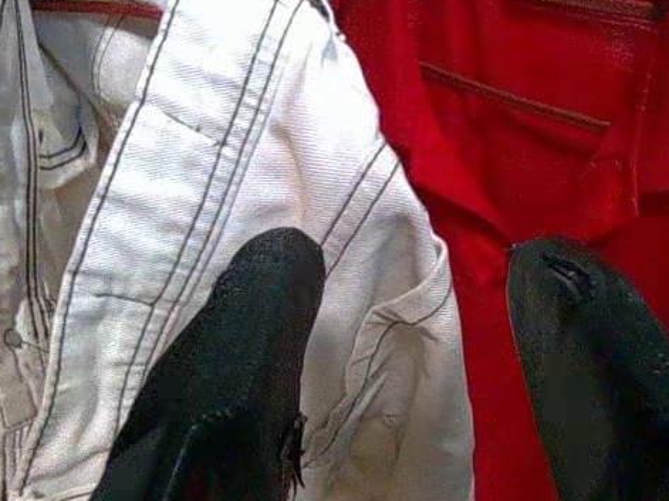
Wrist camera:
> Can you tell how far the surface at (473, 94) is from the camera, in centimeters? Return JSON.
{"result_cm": 31.1}
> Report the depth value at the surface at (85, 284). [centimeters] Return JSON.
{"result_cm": 16.0}
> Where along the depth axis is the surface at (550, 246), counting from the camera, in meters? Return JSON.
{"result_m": 0.089}
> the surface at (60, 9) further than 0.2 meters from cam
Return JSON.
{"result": true}
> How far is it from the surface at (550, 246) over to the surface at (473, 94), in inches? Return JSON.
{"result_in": 9.5}
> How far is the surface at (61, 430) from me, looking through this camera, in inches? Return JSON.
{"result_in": 6.8}
